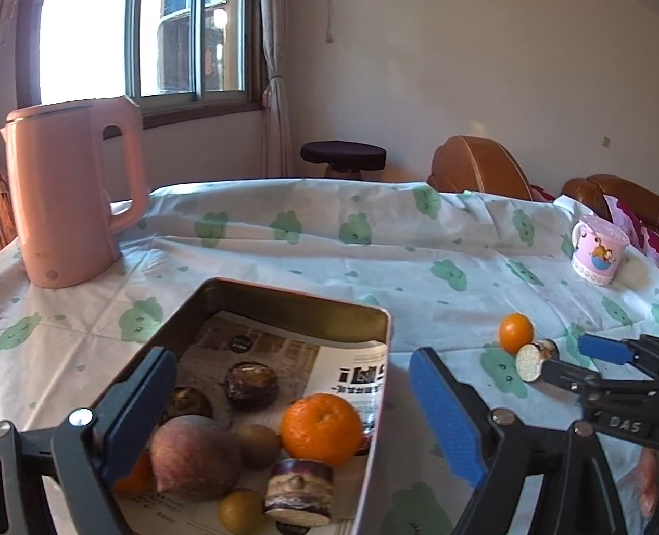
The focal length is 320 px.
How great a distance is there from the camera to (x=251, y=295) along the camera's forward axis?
0.25m

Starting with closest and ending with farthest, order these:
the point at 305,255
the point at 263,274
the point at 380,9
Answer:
1. the point at 263,274
2. the point at 305,255
3. the point at 380,9

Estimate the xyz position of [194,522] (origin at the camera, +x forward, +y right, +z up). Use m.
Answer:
(0.117, -0.066, -0.137)

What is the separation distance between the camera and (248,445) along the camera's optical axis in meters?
0.15

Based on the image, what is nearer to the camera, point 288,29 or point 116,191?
point 116,191

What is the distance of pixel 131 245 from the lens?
367 millimetres

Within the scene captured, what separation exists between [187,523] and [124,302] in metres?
0.23

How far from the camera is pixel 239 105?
1.83 meters

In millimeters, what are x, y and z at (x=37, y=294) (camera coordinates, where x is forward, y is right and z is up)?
(253, -337, -33)

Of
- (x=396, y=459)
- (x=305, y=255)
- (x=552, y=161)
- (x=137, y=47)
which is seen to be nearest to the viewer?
(x=396, y=459)

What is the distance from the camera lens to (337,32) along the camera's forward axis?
6.557ft

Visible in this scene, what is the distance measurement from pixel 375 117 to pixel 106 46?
1939 millimetres

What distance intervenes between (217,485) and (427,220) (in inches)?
15.89

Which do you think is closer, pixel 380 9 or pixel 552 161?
pixel 380 9

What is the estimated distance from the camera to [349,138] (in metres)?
2.40

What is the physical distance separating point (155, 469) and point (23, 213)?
12.85 inches

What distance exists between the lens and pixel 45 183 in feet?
0.75

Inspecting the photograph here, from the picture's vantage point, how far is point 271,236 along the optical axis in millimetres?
383

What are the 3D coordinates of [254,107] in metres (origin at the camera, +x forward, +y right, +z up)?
(2.009, -0.504, 1.139)

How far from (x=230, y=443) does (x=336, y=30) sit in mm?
2691

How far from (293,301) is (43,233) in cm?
29.5

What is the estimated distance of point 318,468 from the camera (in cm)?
13.3

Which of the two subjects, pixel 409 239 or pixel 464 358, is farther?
pixel 409 239
